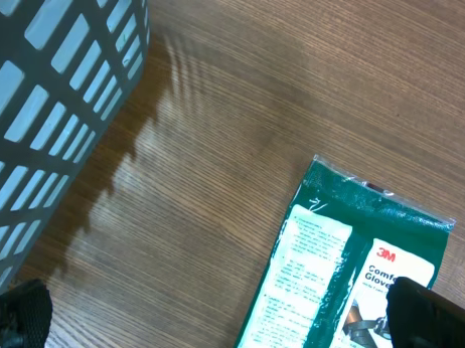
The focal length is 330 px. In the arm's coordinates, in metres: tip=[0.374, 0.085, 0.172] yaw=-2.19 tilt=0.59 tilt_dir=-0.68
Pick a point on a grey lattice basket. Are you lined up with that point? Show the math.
Grey lattice basket: pixel (20, 68)
Going straight down, the gripper lands at: (212, 250)
Gap right in the picture ≈ -0.075 m
Gap up in the picture ≈ 0.079 m
Picture right, in the arm's axes = (cos(yaw), sin(yaw)) = (cos(-2.19), sin(-2.19)) = (-0.580, -0.814)
Picture up, in the arm's axes = (-sin(yaw), cos(yaw)) = (0.814, -0.580)
Move = gap right × picture right + gap up × picture up = -0.075 × (-0.580, -0.814) + 0.079 × (0.814, -0.580) = (0.108, 0.015) m
Target = tip + move = (0.374, 0.085) + (0.108, 0.015) = (0.482, 0.100) m
Distance to move = √(0.108² + 0.015²) = 0.109 m
Lined up (within 0.02 m)? 0.109 ≥ 0.02, so no
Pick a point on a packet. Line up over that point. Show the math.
Packet: pixel (359, 239)
Going straight down, the gripper lands at: (212, 250)
Gap right in the picture ≈ 0.121 m
Gap up in the picture ≈ 0.010 m
Picture right, in the arm's axes = (cos(yaw), sin(yaw)) = (cos(-2.19), sin(-2.19)) = (-0.580, -0.814)
Picture up, in the arm's axes = (-sin(yaw), cos(yaw)) = (0.814, -0.580)
Move = gap right × picture right + gap up × picture up = 0.121 × (-0.580, -0.814) + 0.010 × (0.814, -0.580) = (-0.062, -0.104) m
Target = tip + move = (0.374, 0.085) + (-0.062, -0.104) = (0.312, -0.019) m
Distance to move = √((-0.062)² + (-0.104)²) = 0.121 m
Lined up already (within 0.02 m)? 0.121 ≥ 0.02, so no
